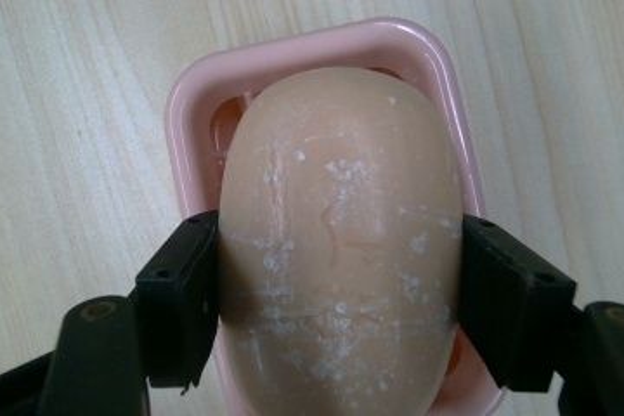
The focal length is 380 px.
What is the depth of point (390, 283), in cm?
7.3
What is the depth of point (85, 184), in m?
0.140
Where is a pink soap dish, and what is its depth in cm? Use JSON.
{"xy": [385, 45], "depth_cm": 10.4}
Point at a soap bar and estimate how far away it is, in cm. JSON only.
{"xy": [340, 208], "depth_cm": 7.2}
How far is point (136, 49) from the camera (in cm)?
13.8
